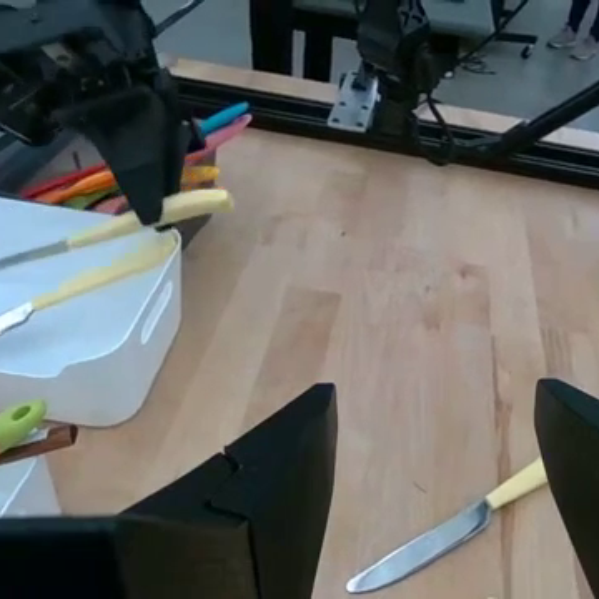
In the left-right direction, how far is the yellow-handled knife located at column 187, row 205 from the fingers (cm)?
About 13.5 cm to the left.
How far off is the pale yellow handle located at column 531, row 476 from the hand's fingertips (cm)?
Around 29.4 cm to the pale yellow handle located at column 531, row 476.
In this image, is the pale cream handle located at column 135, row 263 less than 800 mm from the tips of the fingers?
yep
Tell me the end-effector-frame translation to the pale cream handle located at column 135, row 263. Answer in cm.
In the gripper's own frame, the offset from the fingertips to the pale cream handle located at column 135, row 263 is 18.7 cm to the left, 4.8 cm down and 27.4 cm forward.
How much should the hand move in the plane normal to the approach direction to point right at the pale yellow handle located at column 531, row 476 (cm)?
In the end effector's frame, pointing the fingers straight at the pale yellow handle located at column 531, row 476 calls for a shift of 9.2 cm to the right and 18.2 cm down.
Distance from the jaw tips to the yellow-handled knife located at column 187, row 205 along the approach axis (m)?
About 0.246 m, forward only.
